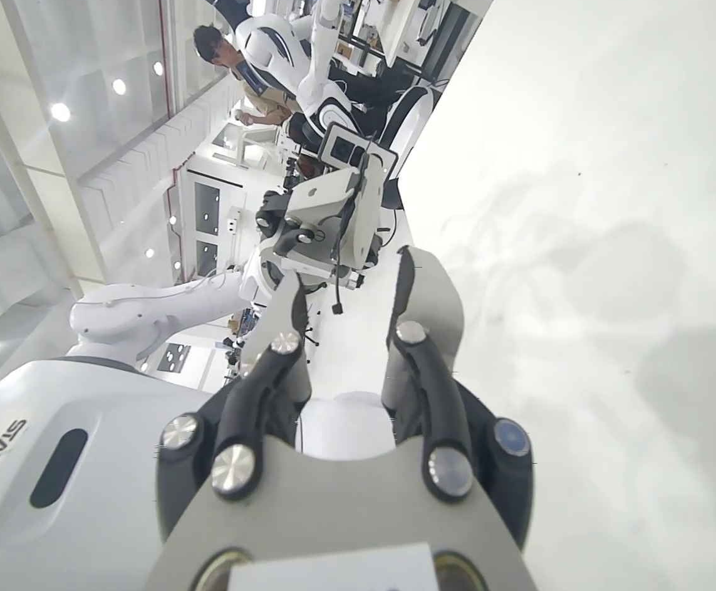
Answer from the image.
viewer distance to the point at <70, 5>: 265.0 cm
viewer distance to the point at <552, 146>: 23.4 cm
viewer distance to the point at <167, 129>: 416.0 cm
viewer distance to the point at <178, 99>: 435.2 cm
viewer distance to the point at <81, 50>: 290.9 cm
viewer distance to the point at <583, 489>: 17.5 cm
